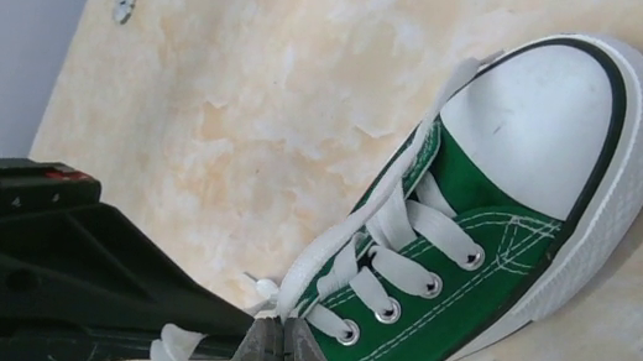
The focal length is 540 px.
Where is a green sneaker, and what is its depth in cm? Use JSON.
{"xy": [484, 228], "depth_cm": 17.9}
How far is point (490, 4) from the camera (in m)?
0.240
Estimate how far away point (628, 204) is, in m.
0.169
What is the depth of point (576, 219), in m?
0.170
